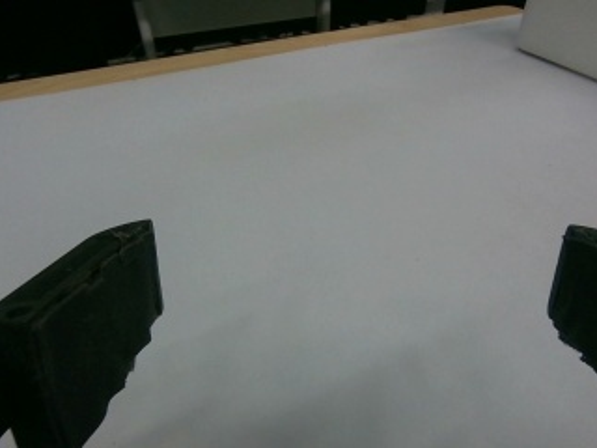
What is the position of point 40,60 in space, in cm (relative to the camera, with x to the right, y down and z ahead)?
(-100.9, -63.9, 162.2)

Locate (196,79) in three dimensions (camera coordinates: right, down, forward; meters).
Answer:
(-0.092, -0.132, 0.373)

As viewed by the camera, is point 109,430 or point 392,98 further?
point 392,98

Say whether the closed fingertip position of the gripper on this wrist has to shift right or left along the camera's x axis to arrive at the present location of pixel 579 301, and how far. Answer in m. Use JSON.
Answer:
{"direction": "right", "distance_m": 0.042}

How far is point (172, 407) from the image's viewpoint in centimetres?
15.2

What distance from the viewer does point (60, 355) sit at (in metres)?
0.062

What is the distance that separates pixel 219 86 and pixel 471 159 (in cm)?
22.2

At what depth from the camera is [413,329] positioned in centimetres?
17.6

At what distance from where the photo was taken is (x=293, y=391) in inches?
6.15

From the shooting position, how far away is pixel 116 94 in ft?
1.148

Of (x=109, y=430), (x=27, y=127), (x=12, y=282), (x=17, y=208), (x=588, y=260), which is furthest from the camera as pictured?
(x=27, y=127)

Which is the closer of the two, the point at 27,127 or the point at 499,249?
the point at 499,249

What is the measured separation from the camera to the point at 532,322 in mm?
177

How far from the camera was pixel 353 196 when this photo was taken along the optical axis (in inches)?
9.64

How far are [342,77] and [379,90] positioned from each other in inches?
1.63

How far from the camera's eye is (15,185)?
0.254 meters

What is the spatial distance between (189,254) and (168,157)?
96 millimetres

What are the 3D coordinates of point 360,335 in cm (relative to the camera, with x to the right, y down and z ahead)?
(2.7, 4.8, 17.4)

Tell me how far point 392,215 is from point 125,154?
183 millimetres

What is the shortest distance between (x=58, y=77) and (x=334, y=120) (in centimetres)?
30.1

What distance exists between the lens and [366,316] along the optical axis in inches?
7.13

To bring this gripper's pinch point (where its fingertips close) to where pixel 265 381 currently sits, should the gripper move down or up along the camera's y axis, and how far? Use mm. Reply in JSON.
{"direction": "down", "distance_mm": 54}

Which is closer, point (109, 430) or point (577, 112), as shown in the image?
point (109, 430)

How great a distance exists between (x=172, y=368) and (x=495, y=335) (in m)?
0.137

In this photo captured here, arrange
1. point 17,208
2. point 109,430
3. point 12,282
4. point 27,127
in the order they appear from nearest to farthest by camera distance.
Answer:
point 109,430 → point 12,282 → point 17,208 → point 27,127

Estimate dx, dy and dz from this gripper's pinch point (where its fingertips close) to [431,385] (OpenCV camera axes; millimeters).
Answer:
(38, 56, 44)

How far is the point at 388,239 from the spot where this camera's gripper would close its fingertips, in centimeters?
11.0
